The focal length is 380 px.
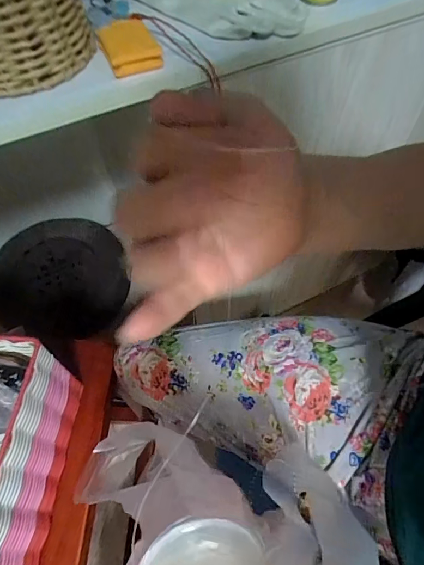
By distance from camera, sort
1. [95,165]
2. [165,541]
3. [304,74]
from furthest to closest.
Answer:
1. [95,165]
2. [304,74]
3. [165,541]

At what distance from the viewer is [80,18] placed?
0.35 m

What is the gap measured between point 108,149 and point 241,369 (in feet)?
2.83

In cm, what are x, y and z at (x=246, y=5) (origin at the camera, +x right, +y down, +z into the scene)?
(3.6, -29.4, 40.4)

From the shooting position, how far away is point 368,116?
0.56 metres

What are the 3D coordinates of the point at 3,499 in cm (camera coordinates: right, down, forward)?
(-19.1, 19.9, 35.0)

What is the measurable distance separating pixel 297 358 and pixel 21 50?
401mm

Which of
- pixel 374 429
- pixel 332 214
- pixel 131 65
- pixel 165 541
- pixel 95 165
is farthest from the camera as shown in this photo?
pixel 95 165

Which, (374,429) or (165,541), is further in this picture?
(374,429)

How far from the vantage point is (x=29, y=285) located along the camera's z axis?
3.458 ft

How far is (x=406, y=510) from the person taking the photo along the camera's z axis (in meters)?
0.33

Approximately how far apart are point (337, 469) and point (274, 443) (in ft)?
0.23

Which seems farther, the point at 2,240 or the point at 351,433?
the point at 2,240

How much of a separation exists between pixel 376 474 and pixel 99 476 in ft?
0.90

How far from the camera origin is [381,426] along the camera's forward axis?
40.4 cm

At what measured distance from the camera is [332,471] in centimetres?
42.2

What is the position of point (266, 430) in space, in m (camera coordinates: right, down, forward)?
(0.062, 0.170, 0.437)

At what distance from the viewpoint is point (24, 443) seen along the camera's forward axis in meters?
0.39

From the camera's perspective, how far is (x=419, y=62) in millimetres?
535

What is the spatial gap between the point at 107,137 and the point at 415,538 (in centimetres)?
105.8

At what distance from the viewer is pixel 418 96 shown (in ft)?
1.94

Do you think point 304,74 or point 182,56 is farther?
point 304,74

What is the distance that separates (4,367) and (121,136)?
780 millimetres
